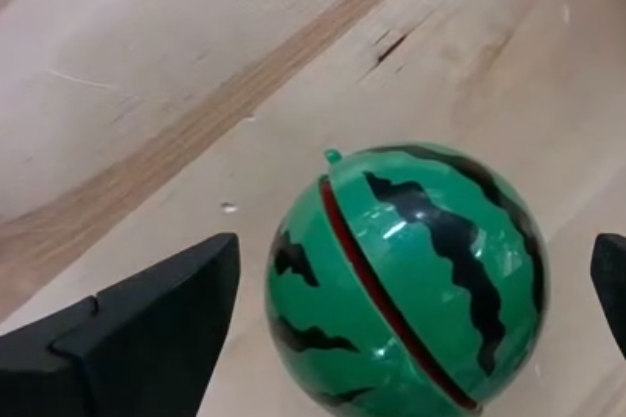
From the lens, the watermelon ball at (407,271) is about 3 inches away.
